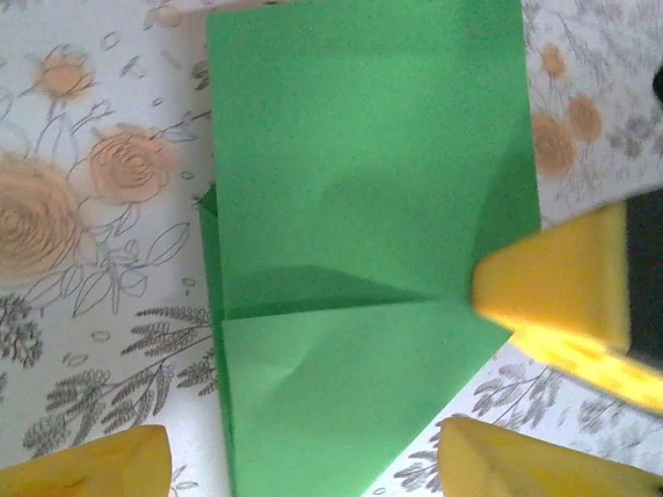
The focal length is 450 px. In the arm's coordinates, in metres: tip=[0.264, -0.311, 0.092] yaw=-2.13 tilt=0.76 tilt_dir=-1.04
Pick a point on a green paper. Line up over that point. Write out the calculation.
Green paper: pixel (376, 159)
Going straight down, the gripper lands at: (260, 429)
Error right in the image ~ 0.029 m
Error up in the image ~ 0.074 m
Image right, in the arm's axes = (cos(yaw), sin(yaw)) = (cos(-2.13), sin(-2.13)) = (-0.531, -0.848)
Image up, in the arm's axes = (-sin(yaw), cos(yaw)) = (0.848, -0.531)
Move = error right * image right + error up * image up = 0.029 * (-0.531, -0.848) + 0.074 * (0.848, -0.531) = (0.047, -0.064) m
New position = tip + move = (0.264, -0.311) + (0.047, -0.064) = (0.311, -0.375) m
Length of the move = sqrt(0.047**2 + (-0.064)**2) = 0.079 m
Lined up before moving (within 0.02 m)? 0.079 >= 0.02, so no
